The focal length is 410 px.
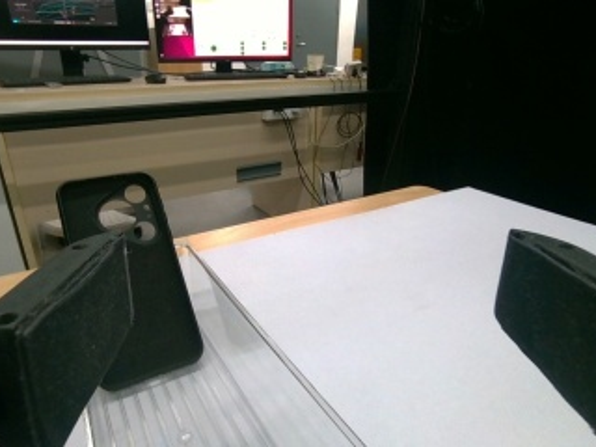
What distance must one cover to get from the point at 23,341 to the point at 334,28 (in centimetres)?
367.3

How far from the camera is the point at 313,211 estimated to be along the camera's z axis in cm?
67.9

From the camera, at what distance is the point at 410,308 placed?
1.281ft

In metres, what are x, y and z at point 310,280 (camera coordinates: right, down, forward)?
(0.012, 0.060, 0.432)

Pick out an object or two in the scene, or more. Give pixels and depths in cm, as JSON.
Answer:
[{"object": "case", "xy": [142, 280], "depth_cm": 31.1}, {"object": "wooden desk", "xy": [181, 140], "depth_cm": 148.6}, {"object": "ribbed tray floor", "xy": [246, 410], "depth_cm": 27.0}]

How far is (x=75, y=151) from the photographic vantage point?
1.295 meters

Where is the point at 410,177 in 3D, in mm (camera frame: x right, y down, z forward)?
(453, -185, 1672)

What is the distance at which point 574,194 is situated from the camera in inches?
51.48

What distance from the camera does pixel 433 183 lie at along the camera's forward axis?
1.730 m

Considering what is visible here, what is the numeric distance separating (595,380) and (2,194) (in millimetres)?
1480

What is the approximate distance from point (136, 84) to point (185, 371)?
137.2 centimetres

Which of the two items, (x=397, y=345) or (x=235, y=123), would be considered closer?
(x=397, y=345)

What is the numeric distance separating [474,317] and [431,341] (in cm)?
6.1

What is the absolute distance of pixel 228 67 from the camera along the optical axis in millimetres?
1886

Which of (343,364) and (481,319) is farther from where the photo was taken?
(481,319)

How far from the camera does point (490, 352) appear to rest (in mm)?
336

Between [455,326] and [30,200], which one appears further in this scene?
[30,200]

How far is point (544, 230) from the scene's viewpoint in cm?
57.0
